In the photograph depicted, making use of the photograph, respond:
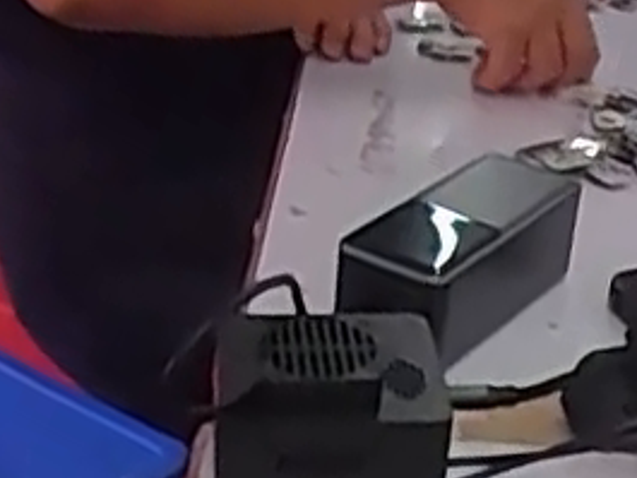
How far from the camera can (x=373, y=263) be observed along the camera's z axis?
0.55 m

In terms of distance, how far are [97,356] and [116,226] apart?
0.12m

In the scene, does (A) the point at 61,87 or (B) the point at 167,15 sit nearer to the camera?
(B) the point at 167,15

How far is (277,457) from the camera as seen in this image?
0.45 metres

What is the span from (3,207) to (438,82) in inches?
15.91

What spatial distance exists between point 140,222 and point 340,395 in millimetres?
662

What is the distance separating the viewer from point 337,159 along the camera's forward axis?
2.531 ft

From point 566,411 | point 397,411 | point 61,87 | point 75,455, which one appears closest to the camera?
point 397,411

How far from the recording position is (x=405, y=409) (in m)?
0.45

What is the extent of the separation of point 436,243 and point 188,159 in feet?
1.54

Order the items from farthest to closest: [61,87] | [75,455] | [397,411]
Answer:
[61,87]
[75,455]
[397,411]

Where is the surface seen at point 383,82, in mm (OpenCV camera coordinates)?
(43, -103, 891)

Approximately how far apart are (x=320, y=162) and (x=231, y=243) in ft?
0.98

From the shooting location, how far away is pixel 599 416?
49.5 cm

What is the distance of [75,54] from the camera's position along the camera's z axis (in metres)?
1.05

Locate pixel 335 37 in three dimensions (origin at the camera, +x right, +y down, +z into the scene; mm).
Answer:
(12, -135, 910)

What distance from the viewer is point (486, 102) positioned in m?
0.90

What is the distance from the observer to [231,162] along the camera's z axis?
39.80 inches

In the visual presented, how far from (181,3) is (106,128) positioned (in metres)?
0.24

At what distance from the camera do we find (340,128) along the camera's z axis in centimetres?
80.7

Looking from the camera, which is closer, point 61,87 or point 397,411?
point 397,411

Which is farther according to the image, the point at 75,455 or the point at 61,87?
the point at 61,87

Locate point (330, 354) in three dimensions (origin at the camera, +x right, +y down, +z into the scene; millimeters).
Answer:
(4, 38, 448)
